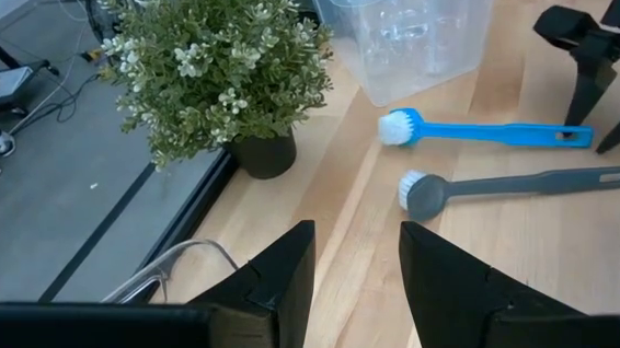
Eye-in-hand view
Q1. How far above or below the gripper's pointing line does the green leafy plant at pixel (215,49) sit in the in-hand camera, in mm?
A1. Nudge it 55mm up.

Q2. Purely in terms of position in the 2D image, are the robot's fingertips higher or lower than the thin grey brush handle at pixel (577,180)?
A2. In the 2D image, the robot's fingertips appear lower than the thin grey brush handle at pixel (577,180).

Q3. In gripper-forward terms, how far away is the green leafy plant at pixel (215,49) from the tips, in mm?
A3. 180mm ahead.

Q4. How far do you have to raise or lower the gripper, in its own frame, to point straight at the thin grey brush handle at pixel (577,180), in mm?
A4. Move the gripper 48mm down.

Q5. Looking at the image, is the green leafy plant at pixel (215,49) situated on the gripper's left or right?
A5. left

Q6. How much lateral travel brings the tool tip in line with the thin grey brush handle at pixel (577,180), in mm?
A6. It's 206mm right.

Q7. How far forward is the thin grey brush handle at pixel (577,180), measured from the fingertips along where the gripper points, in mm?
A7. Estimated 183mm.

